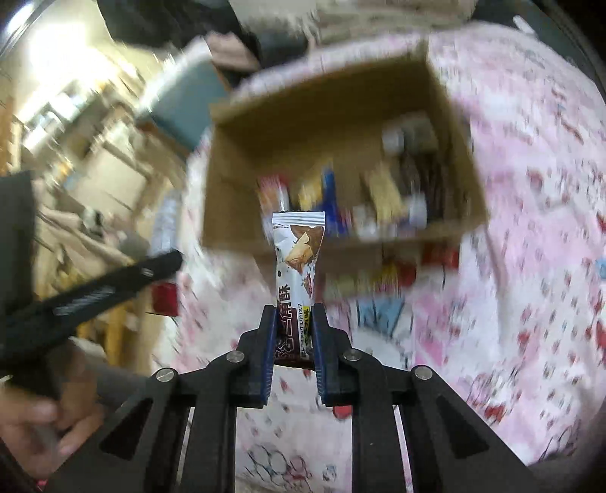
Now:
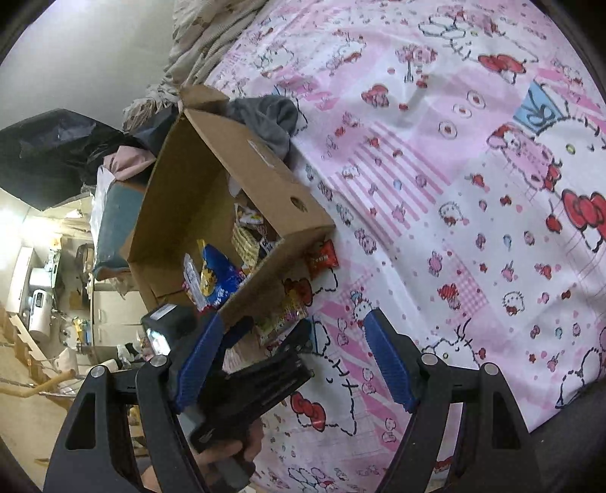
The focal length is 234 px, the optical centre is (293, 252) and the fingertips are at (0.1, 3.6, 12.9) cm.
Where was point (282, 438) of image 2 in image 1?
[274, 410]
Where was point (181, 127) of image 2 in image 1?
[410, 70]
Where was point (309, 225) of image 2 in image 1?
[465, 227]
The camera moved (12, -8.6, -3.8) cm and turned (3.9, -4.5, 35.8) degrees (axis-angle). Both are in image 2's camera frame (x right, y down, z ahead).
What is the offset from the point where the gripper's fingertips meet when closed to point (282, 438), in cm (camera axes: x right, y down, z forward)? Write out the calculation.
Same point in image 1: (274, 410)
Lens distortion: too large to triangulate
Depth ≈ 23.9 cm
Right of the camera ≈ -1.5 cm
Down from the camera ≈ 25.0 cm
From the fingertips = (right, down, depth) - fingertips = (-1.5, 25.0, 23.9) - (0.1, 3.6, 12.9) = (-1.6, 21.4, 11.0) cm
Between the fingers? no
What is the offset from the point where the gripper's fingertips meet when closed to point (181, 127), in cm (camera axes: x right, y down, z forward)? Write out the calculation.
Same point in image 1: (410, 70)
Lens distortion: too large to triangulate
Depth ≈ 20.7 cm
Right of the camera ≈ -12.1 cm
Down from the camera ≈ -13.6 cm
From the fingertips = (right, down, depth) - fingertips = (-12.1, -13.6, 20.7) - (0.1, 3.6, 12.9) = (-12.2, -17.2, 7.8) cm
Between the fingers? no
